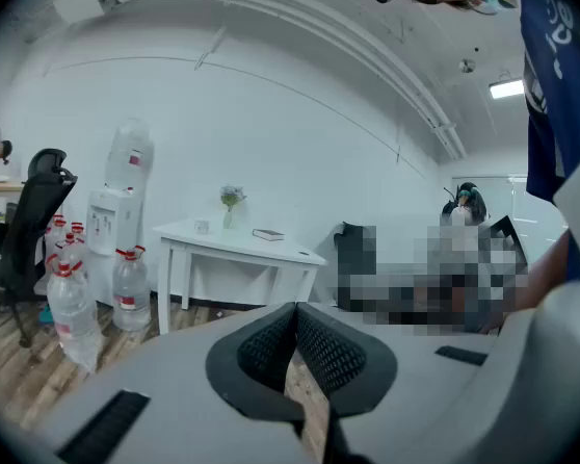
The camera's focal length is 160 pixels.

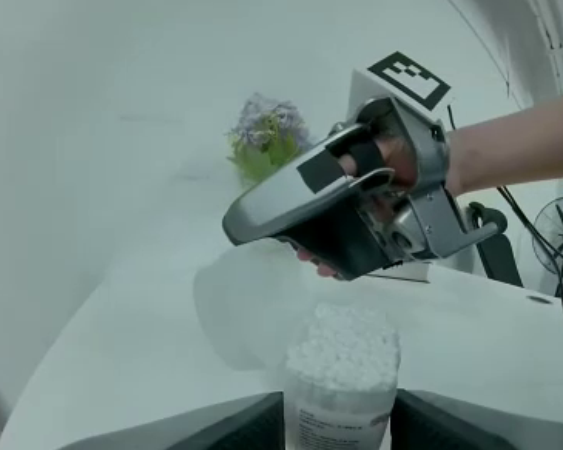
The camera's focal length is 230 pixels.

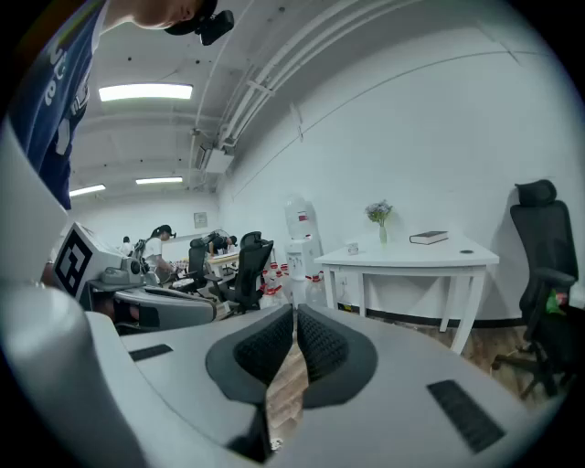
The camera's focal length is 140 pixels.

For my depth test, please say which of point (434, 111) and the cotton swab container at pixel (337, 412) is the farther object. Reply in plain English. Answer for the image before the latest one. Ranking point (434, 111) and the cotton swab container at pixel (337, 412) by depth, the farther comes out as point (434, 111).
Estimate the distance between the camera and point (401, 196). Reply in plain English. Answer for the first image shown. The image puts point (401, 196) at a depth of 1.98 m.
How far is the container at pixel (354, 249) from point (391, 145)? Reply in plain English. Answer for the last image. The distance from the container at pixel (354, 249) to point (391, 145) is 0.97 m.
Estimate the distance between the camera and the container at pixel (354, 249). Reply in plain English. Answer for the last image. The container at pixel (354, 249) sits 0.84 m from the camera.
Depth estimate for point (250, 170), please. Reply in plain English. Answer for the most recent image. Measured from the camera, point (250, 170) is 2.72 m away.
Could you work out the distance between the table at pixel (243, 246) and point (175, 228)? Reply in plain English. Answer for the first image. Taking depth into account, the table at pixel (243, 246) and point (175, 228) are 0.39 m apart.
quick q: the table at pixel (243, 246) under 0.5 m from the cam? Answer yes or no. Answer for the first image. No
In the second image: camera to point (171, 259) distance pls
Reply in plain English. Along the camera's viewing axis, point (171, 259) is 0.49 m out.
